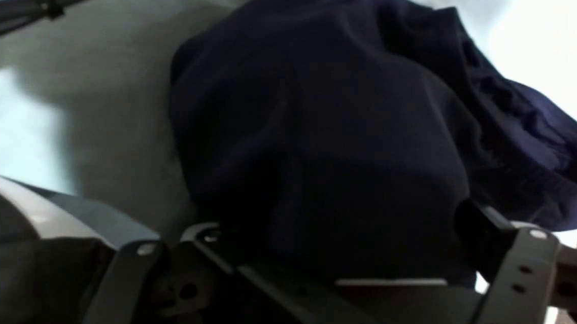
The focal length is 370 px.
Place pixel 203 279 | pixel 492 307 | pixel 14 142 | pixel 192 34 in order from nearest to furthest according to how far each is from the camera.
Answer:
pixel 492 307 → pixel 203 279 → pixel 14 142 → pixel 192 34

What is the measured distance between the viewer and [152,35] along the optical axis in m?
0.176

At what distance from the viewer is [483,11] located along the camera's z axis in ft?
0.852

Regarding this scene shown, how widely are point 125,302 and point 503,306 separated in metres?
0.081

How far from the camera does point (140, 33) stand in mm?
174

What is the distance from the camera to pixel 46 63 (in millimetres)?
160

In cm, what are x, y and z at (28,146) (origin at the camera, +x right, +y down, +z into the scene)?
(-11.3, -0.7, 15.9)

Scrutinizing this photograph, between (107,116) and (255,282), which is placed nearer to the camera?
(255,282)

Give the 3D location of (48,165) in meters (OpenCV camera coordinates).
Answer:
(-0.106, 0.001, 0.162)

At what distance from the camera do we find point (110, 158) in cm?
17.2

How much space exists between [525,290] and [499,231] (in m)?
0.037

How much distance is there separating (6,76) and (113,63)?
0.042m

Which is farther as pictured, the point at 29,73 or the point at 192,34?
the point at 192,34

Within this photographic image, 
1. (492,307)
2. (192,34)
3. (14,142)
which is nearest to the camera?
(492,307)

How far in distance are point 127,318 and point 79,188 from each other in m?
0.110

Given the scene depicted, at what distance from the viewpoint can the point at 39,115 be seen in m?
0.160

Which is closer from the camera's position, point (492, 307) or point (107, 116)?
point (492, 307)

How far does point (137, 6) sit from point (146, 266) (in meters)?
0.131

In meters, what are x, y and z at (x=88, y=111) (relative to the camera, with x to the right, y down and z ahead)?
(-0.091, -0.023, 0.168)

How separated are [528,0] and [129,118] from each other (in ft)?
0.939

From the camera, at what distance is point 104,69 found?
169mm

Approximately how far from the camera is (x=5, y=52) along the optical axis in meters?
0.153

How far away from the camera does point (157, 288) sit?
9.6 cm
